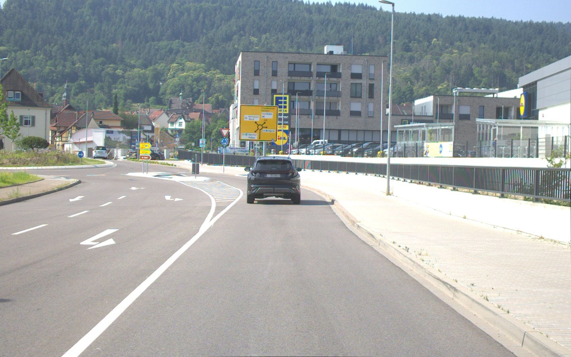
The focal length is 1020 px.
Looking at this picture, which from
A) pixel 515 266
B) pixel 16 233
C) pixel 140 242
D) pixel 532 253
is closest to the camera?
pixel 515 266

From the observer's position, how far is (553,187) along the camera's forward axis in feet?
64.8

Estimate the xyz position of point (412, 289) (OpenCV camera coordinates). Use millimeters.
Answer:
(1566, 1385, 12378)

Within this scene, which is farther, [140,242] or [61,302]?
[140,242]

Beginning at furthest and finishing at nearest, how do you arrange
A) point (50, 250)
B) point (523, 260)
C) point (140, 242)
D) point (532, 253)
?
point (140, 242) > point (50, 250) > point (532, 253) > point (523, 260)

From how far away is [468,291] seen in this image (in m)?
11.3

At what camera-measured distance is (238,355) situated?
8.06m

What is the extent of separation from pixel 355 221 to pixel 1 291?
14.7 m

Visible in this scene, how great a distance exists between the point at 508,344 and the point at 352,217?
1869 centimetres

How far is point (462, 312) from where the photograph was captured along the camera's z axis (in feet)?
34.6

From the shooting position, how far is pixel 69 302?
36.3 ft

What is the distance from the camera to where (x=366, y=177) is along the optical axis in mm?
57949

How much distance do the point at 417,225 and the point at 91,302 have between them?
12.9 metres

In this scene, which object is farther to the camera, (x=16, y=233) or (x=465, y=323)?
(x=16, y=233)

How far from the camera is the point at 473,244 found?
1738 cm

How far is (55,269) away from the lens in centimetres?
1411

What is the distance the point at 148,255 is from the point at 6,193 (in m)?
24.3

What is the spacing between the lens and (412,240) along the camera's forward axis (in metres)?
18.2

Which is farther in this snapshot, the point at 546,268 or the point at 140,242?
the point at 140,242

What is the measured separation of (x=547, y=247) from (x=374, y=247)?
2968 millimetres

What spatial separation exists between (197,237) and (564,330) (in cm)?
1201

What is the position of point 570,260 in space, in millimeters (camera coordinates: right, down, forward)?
(4251, 1262, 15081)

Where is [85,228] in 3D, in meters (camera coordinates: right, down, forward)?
(-4.40, 1.19, 22.65)
